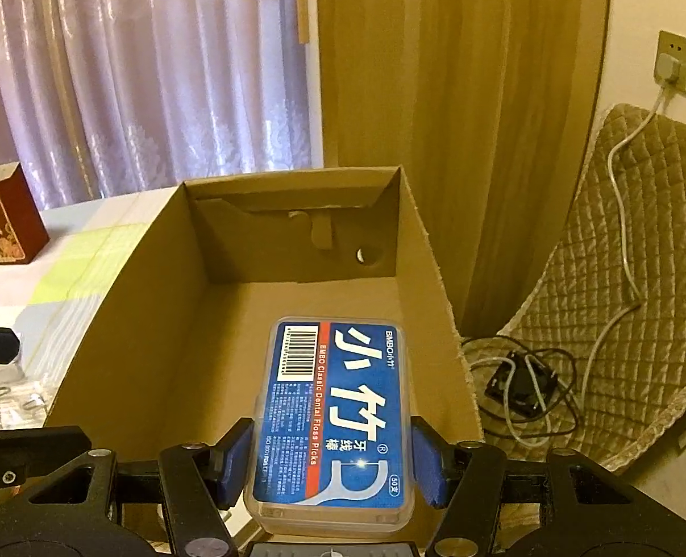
Which object, the quilted tan cushion at (673, 300) or the point at (154, 358), has more distance to the camera?
The quilted tan cushion at (673, 300) sits farther back.
Which is closest to the camera between the point at (54, 113) and the blue label at (335, 425)?
The blue label at (335, 425), by the look of it.
is the point at (614, 264) nearer to camera compared to the point at (504, 373)
Write 1 for yes and 0 for no.
1
Quick one: the point at (319, 523) nearer the lens than the point at (390, 320)? Write 1 for yes and 0 for no.
1
is the camera less than 10 centimetres away from the point at (59, 411)
Write 1 for yes and 0 for no.
0
Tell me the distance between the blue label at (335, 425) and the point at (614, 264).
It comes to 61.3 centimetres.
